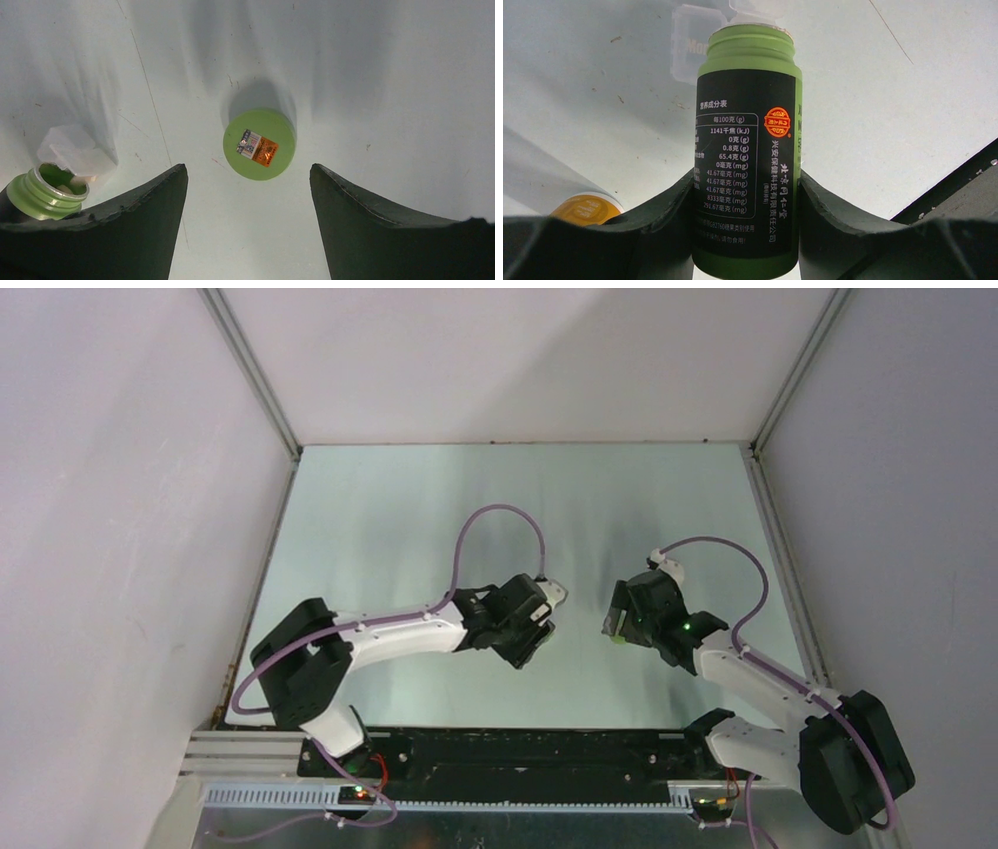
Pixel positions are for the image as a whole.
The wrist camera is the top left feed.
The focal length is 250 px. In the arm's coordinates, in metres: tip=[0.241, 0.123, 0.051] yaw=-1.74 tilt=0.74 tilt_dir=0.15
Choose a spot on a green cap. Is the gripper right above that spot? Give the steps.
Green cap: at (259, 144)
Going straight down, the gripper lands at: (257, 160)
Error right in the picture ≈ 0.002 m
Error up in the picture ≈ 0.012 m
Picture right, in the arm's axes = (cos(yaw), sin(yaw)) = (cos(-1.74), sin(-1.74)) = (-0.168, -0.986)
Picture up, in the arm's axes = (-sin(yaw), cos(yaw)) = (0.986, -0.168)
Move = error right × picture right + error up × picture up = 0.002 × (-0.168, -0.986) + 0.012 × (0.986, -0.168) = (0.011, -0.004) m
Target = tip + move = (0.241, 0.123) + (0.011, -0.004) = (0.252, 0.119) m
Length of the move = √(0.011² + (-0.004)²) = 0.012 m
Lined up (within 0.02 m)? 0.012 < 0.02, so yes
